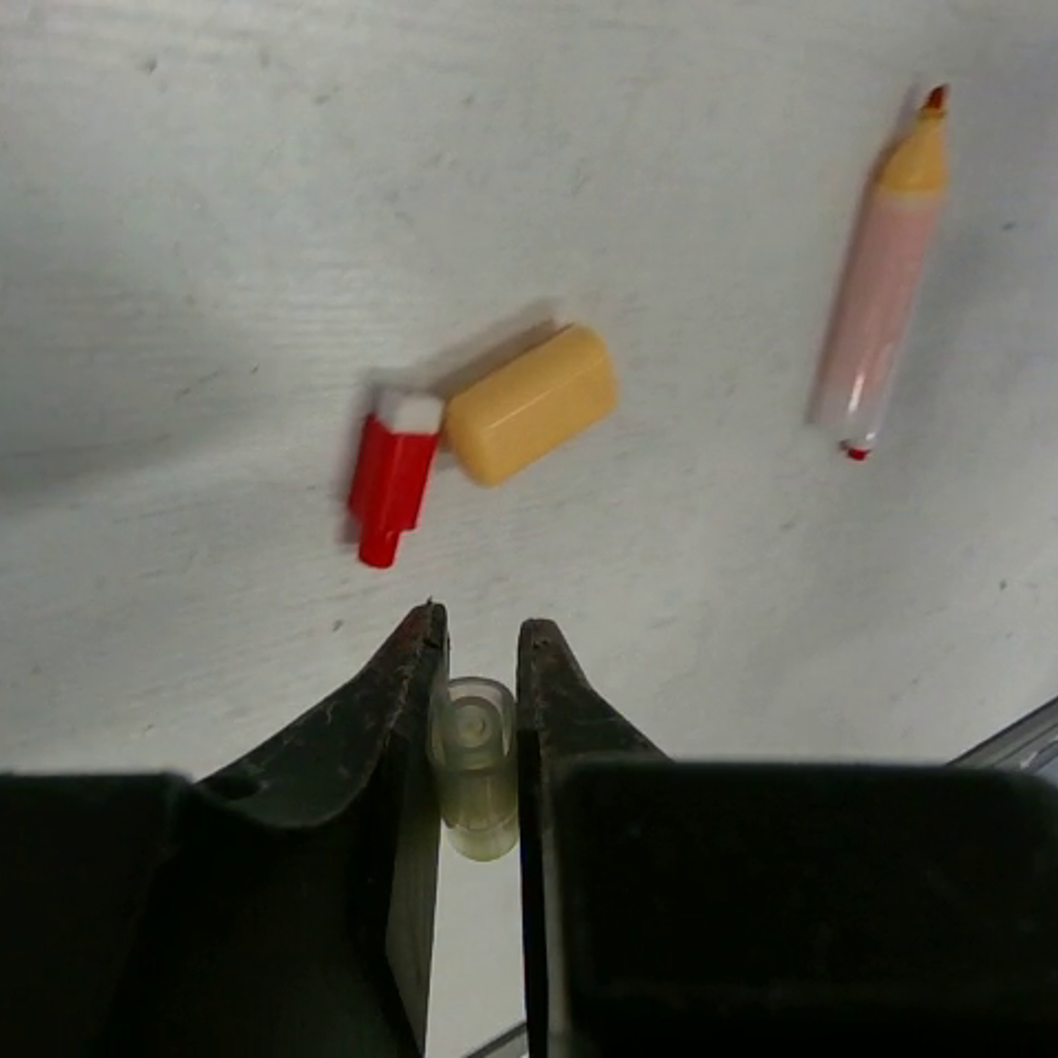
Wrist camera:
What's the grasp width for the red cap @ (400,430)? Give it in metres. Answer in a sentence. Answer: The width of the red cap @ (400,430) is 0.015 m.
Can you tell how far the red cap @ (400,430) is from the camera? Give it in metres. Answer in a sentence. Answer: From the lens, the red cap @ (400,430) is about 0.183 m away.
